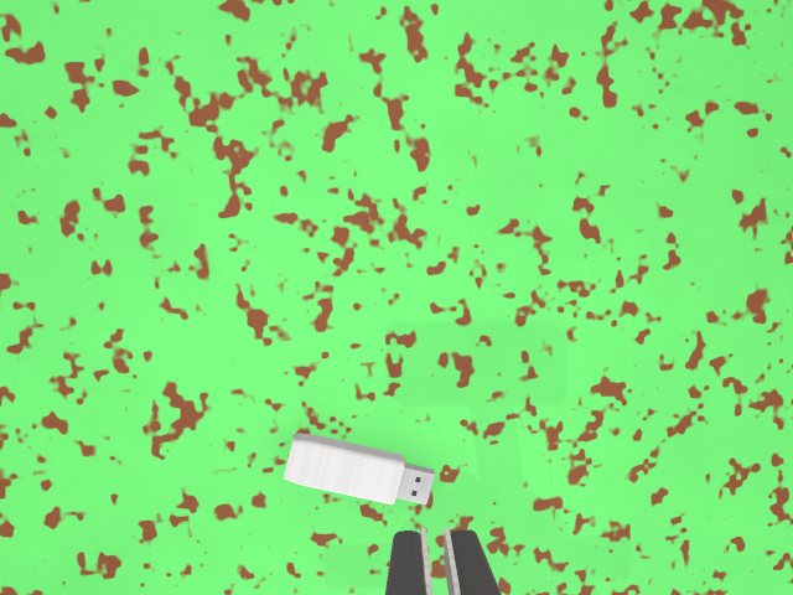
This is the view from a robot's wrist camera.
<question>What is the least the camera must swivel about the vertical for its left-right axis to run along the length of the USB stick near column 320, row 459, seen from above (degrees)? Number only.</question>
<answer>15</answer>
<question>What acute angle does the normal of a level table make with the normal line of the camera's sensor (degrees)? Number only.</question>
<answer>8</answer>
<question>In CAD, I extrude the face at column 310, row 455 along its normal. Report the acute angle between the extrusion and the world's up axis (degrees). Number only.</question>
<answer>1</answer>
